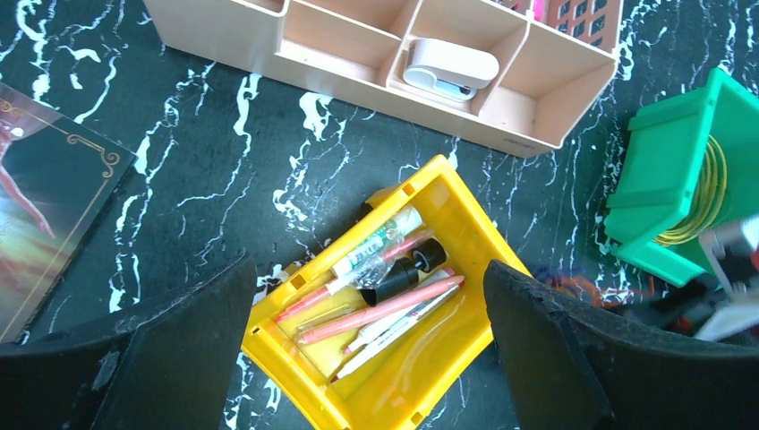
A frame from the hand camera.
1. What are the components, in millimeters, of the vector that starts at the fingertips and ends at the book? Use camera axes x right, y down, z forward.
(-198, -52, 99)
